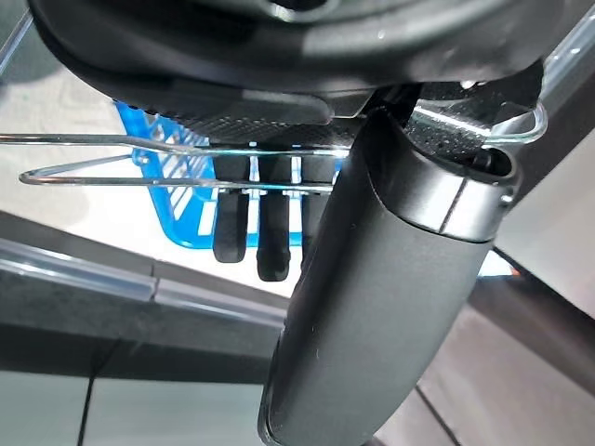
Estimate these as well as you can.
pixel (488, 282) distance from viewpoint - 112.5 cm
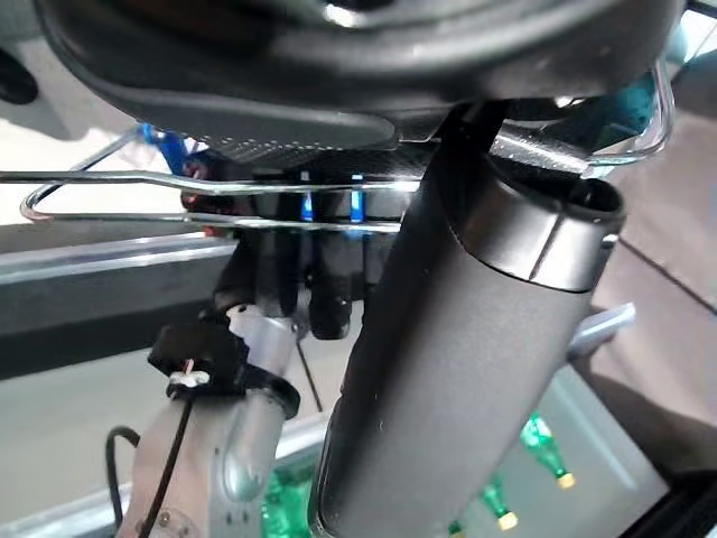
pixel (149, 381) distance from viewpoint - 81.9 cm
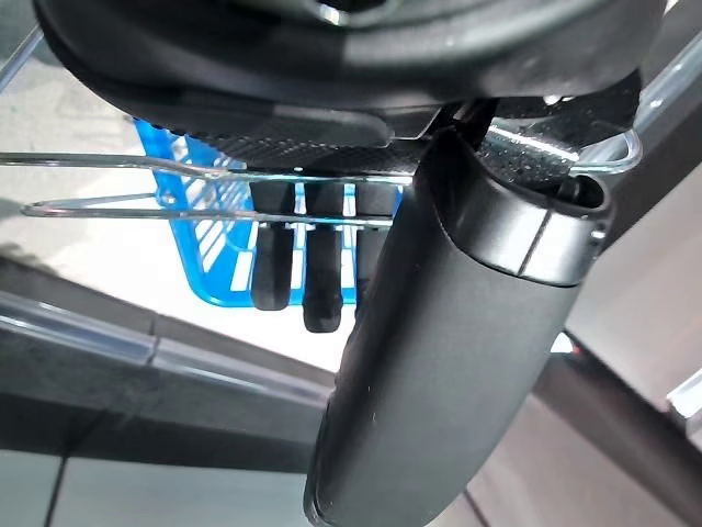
pixel (98, 275) distance from viewpoint - 69.9 cm
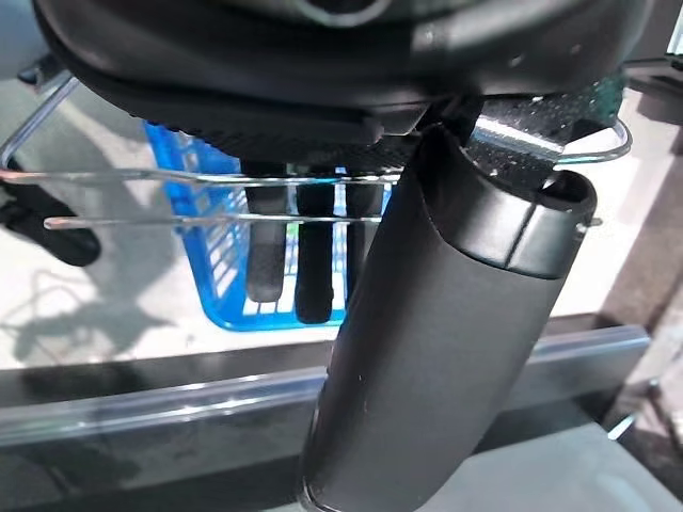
pixel (661, 451) distance from viewpoint - 101.6 cm
